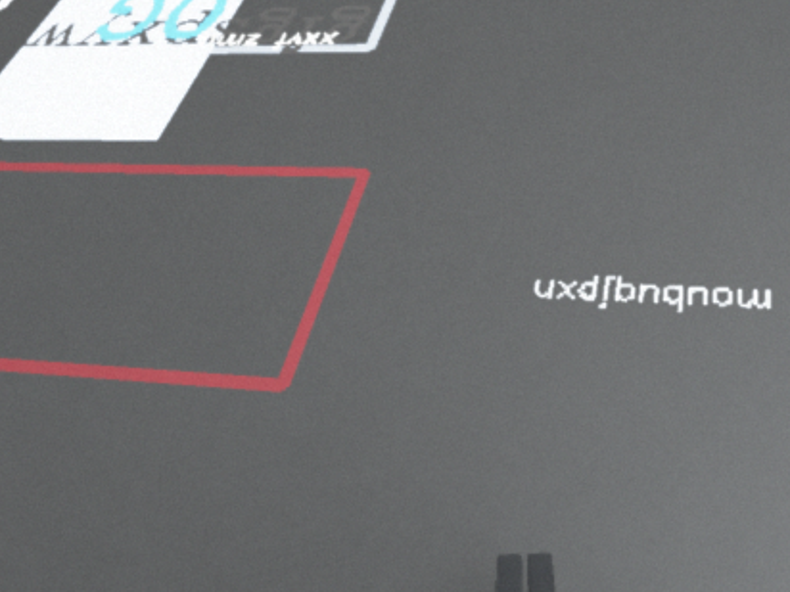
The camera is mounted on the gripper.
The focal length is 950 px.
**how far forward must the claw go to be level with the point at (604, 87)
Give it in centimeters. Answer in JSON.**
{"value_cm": 10.9}

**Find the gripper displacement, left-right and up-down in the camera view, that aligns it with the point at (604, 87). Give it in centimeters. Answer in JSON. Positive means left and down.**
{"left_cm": -2.4, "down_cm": -9.0}

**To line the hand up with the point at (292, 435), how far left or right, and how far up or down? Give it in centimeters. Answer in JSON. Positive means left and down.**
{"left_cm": 4.9, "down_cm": -1.1}

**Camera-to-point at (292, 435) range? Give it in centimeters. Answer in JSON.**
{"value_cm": 20.3}

